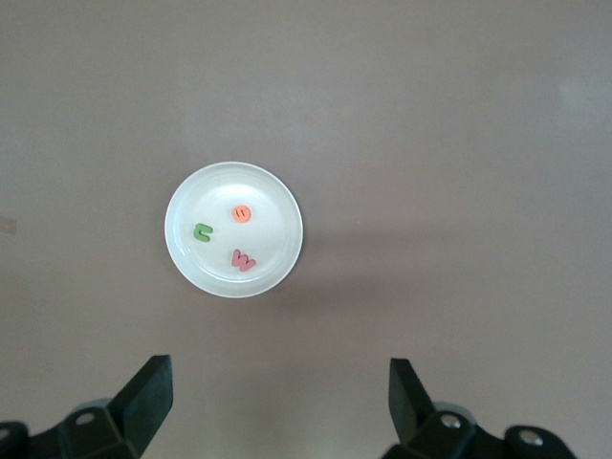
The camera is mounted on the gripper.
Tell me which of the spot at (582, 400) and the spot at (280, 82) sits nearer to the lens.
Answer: spot at (280, 82)
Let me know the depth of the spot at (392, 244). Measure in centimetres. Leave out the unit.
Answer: 55.9
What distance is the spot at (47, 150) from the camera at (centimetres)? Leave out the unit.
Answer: 53.1
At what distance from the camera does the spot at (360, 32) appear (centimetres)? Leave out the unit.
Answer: 51.2
